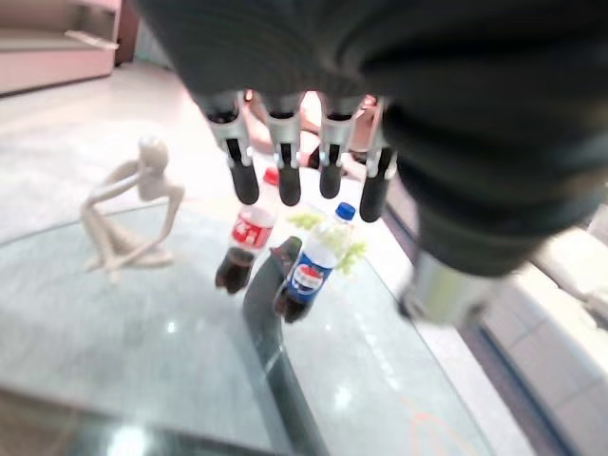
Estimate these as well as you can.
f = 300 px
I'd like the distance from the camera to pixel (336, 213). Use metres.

Approximately 0.444m.

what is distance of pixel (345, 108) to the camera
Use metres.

Approximately 0.122m.

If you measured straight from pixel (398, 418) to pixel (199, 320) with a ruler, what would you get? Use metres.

Approximately 0.342m.

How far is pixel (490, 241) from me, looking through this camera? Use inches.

Approximately 2.5in.

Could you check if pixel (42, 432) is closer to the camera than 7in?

No.

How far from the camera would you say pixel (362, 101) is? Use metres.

Approximately 0.115m.

